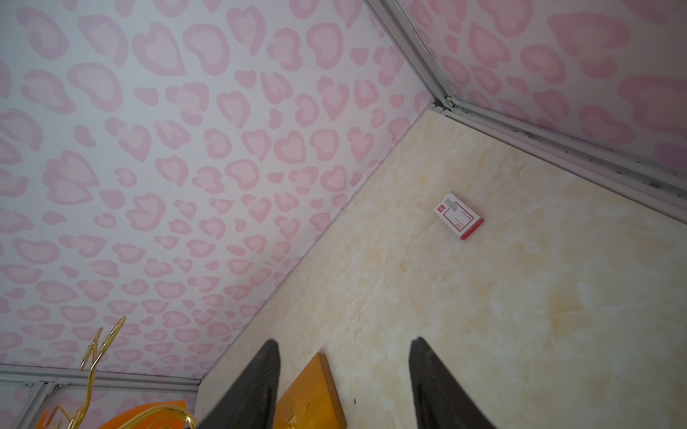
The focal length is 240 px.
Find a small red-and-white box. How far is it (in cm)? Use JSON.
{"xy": [463, 221], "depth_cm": 35.8}
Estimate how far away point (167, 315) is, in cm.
70.4
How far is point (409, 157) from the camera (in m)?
0.521
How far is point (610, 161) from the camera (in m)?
0.307
